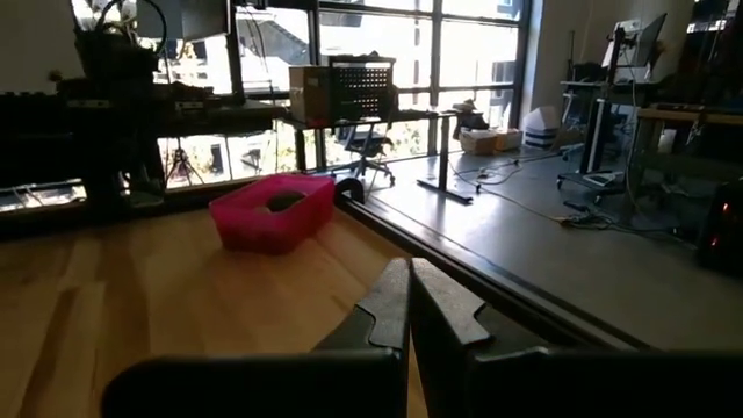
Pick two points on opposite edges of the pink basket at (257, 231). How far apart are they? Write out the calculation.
True size ≈ 19.0 cm
Opposite edges: (221, 237), (333, 192)
Size in the image = √((333 − 221)² + (237 − 192)²) = 121 px
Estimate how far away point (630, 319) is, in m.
1.768
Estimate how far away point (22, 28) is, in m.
2.312
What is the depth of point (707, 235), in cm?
222.7
